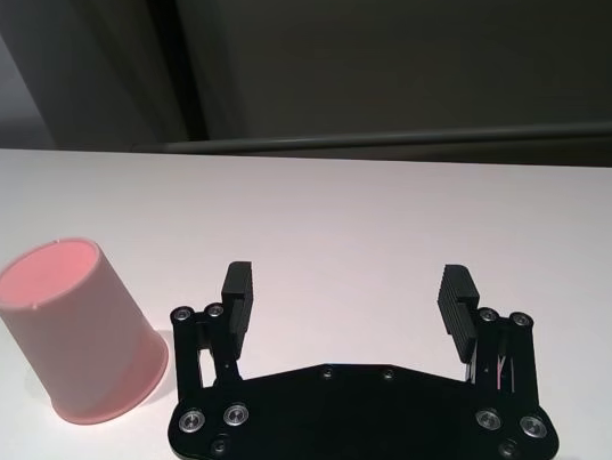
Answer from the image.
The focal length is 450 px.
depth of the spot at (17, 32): 575 millimeters.
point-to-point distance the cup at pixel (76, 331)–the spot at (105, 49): 675 millimeters.
